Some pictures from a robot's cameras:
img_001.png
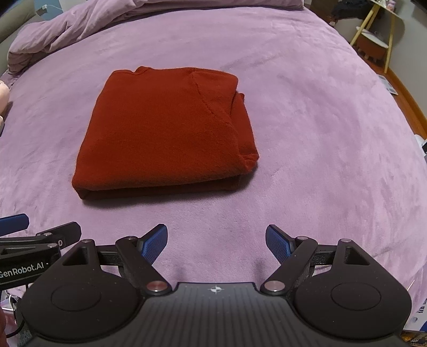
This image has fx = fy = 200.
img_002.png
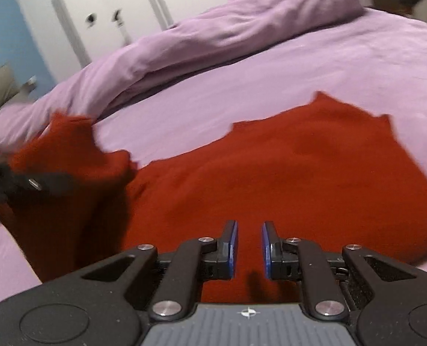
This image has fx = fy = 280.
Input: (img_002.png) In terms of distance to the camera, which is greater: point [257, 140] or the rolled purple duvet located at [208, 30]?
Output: the rolled purple duvet located at [208, 30]
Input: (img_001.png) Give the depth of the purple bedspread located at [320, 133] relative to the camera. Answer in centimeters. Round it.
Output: 26 cm
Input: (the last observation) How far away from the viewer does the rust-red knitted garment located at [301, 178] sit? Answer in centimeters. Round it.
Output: 24 cm
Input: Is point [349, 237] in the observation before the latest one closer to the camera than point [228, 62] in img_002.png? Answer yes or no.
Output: yes
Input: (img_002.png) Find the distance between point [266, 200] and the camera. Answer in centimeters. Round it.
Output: 23 cm
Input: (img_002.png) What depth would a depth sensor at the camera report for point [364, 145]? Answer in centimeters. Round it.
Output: 22 cm
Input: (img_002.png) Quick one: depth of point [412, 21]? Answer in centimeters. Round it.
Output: 43 cm
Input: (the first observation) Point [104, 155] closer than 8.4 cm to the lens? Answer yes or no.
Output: no
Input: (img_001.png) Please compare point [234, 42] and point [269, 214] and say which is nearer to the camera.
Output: point [269, 214]
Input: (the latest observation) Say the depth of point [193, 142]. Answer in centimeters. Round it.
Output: 42 cm
